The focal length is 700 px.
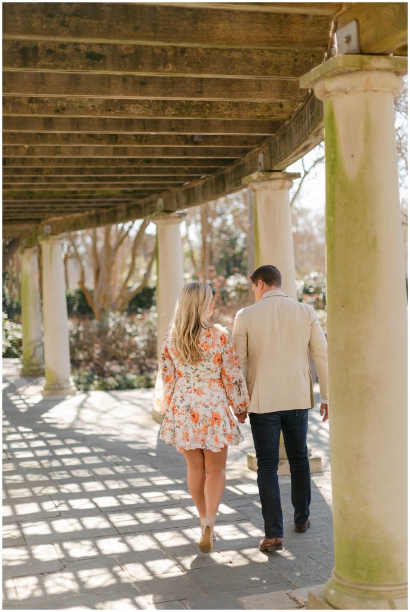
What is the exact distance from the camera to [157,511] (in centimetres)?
606

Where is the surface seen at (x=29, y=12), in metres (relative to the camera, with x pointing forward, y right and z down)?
(4.51, -1.13, -1.89)

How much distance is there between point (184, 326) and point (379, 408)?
5.45 ft

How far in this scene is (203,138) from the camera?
24.5 feet

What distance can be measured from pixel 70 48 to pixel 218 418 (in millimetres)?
2882

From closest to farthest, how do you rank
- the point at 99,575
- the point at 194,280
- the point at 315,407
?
the point at 99,575 < the point at 315,407 < the point at 194,280

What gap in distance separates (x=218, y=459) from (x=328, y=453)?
389cm

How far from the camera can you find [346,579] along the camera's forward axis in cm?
363

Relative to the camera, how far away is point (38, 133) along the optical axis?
293 inches

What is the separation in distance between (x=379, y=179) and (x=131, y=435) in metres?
6.97

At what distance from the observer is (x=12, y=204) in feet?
38.1

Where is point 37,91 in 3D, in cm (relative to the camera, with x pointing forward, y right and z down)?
(558, -133, -171)

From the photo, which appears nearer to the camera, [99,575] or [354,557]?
[354,557]

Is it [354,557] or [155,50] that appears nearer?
[354,557]

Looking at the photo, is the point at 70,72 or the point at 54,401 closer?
the point at 70,72

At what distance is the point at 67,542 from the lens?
5309 mm

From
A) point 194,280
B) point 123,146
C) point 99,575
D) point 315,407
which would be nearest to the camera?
point 99,575

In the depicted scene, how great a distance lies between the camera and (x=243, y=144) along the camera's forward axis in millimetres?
7559

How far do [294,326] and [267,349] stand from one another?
0.26 meters

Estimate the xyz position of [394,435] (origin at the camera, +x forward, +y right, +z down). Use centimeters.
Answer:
(358, 97, 66)

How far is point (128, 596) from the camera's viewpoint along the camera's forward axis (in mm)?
4230

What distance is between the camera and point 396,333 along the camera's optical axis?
3.59 m

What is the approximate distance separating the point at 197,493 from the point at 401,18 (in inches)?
133
